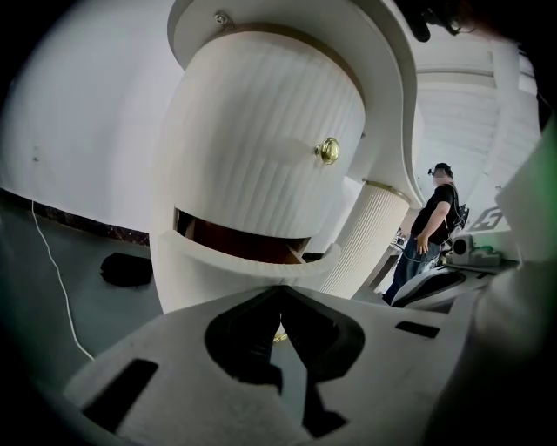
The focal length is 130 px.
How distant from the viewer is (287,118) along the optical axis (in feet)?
0.328

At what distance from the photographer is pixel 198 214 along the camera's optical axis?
0.125m

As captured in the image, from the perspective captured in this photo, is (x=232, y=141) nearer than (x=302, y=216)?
Yes

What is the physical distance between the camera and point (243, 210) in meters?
0.127

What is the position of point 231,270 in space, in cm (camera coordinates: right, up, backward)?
(-3.7, -3.7, -9.4)

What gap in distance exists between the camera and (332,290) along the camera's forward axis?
73.6 cm

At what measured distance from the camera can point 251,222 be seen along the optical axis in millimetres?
134

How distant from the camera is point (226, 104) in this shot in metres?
0.088

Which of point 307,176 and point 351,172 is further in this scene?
point 351,172

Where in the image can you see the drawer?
(227, 261)

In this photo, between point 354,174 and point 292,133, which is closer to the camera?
point 292,133

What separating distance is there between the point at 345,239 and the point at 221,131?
0.756m

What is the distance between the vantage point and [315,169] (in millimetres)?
134

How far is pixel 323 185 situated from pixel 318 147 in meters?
0.046

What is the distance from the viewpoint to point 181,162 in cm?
11.2

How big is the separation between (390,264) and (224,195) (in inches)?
81.42

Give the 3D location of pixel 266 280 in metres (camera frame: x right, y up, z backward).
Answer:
(-0.011, -0.046, -0.099)

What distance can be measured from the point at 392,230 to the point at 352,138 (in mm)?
671
